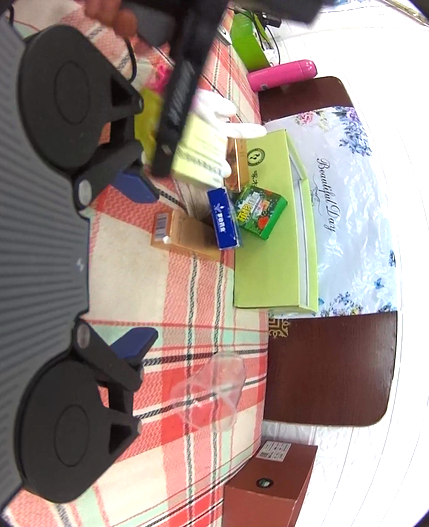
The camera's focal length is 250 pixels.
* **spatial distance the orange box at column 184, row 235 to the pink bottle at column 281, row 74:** 23 inches
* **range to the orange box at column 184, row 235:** 8 inches
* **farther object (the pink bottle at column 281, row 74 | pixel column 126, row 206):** the pink bottle at column 281, row 74
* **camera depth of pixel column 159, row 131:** 6 inches
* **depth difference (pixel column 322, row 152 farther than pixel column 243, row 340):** 5 inches
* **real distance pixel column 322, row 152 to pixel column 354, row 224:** 7 inches
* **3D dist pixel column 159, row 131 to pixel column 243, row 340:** 11 inches
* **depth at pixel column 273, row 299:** 11 inches
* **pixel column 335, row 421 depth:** 13 inches
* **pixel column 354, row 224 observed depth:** 16 inches
